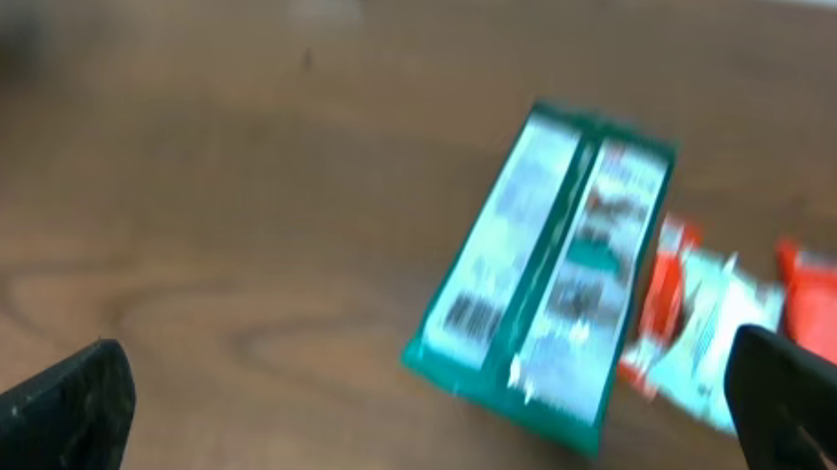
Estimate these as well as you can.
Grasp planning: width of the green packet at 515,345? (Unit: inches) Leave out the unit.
5.2

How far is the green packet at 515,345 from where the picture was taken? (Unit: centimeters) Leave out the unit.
41.8

